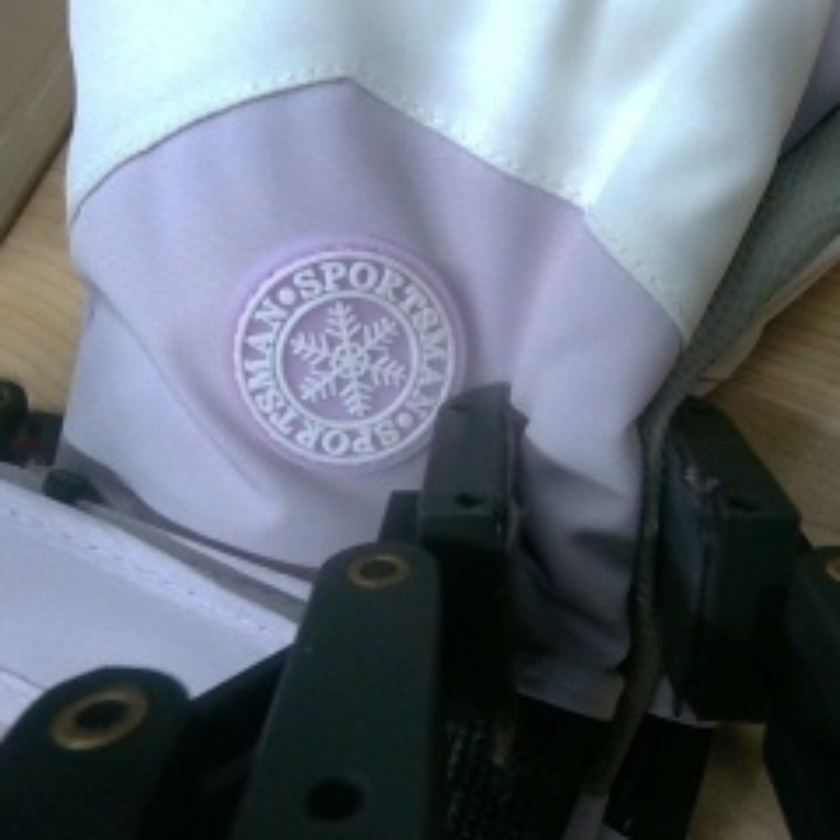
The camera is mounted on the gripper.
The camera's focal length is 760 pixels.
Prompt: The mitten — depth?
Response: 0.084m

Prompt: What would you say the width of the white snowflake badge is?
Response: 0.024m

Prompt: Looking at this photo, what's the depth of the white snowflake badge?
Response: 0.087m

